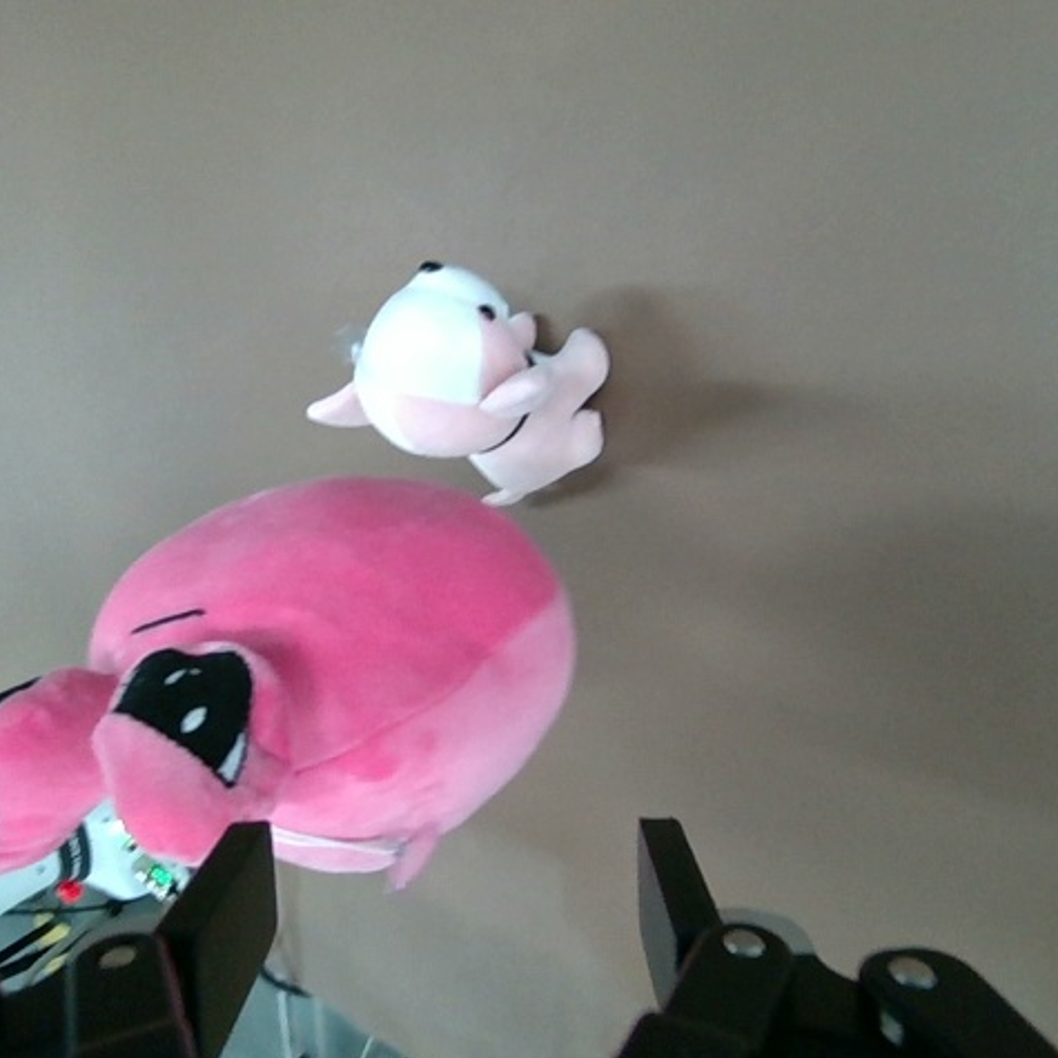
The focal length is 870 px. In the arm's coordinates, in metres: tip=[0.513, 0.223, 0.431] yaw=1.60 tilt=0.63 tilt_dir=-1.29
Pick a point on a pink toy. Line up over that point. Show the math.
Pink toy: at (453, 379)
Going straight down, the gripper lands at: (910, 475)
Offset right in the picture ≈ -0.219 m
Offset up in the picture ≈ 0.058 m
Picture right, in the arm's axes = (cos(yaw), sin(yaw)) = (cos(1.60), sin(1.60)) = (-0.029, 1.000)
Picture up, in the arm's axes = (-sin(yaw), cos(yaw)) = (-1.000, -0.029)
Move = offset right × picture right + offset up × picture up = -0.219 × (-0.029, 1.000) + 0.058 × (-1.000, -0.029) = (-0.052, -0.221) m
Target = tip + move = (0.513, 0.223) + (-0.052, -0.221) = (0.461, 0.002) m
Length of the move = √((-0.052)² + (-0.221)²) = 0.227 m
Already lined up (within 0.02 m)? 0.227 ≥ 0.02, so no
